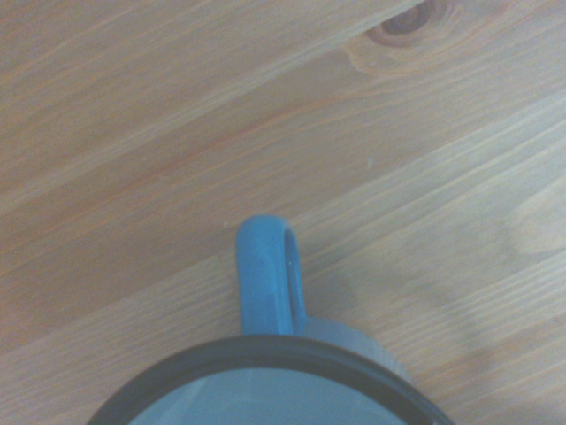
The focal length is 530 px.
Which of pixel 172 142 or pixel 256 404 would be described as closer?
pixel 256 404

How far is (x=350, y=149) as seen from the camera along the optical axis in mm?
182

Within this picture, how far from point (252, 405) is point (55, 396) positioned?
117mm

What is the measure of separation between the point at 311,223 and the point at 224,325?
1.81 inches

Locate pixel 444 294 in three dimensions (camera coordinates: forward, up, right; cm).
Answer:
(17.5, -2.5, 5.3)

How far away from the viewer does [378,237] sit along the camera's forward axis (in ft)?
0.585

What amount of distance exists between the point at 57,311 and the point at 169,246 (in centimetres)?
4.6

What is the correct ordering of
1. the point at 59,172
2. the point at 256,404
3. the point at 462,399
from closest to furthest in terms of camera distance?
the point at 256,404
the point at 462,399
the point at 59,172

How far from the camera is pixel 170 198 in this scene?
0.188m

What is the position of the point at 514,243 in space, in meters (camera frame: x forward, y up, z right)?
(0.173, -0.008, 0.075)

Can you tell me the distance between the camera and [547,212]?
173 millimetres

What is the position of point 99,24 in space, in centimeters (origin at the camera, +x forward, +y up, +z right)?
(19.4, 7.0, -6.5)

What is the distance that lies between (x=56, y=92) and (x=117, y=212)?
49mm

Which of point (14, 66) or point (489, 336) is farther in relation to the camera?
point (14, 66)

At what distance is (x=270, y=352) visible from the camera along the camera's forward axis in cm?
10.1

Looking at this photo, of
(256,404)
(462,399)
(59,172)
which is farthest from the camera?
(59,172)

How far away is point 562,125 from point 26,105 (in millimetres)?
184

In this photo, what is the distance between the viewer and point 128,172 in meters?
0.190

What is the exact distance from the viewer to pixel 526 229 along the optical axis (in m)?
0.173

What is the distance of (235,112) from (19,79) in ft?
0.266

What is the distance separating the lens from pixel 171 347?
0.184 meters

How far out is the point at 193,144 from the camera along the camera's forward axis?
188mm

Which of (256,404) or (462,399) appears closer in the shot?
(256,404)
